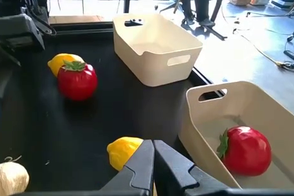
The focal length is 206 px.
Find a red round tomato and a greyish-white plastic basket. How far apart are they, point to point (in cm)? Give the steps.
Red round tomato: pixel (246, 150), depth ~ 26.0 cm
Greyish-white plastic basket: pixel (283, 126), depth ~ 30.0 cm
Gap in the image plane ~ 8.2 cm
Depth gap = 30.0 - 26.0 = 4.0 cm
Straight-line distance = sqrt(gap in the image plane**2 + depth gap**2) = sqrt(8.2**2 + 4.0**2) = 9.1 cm
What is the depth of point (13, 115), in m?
0.327
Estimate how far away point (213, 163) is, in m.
0.257
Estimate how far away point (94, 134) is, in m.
0.320
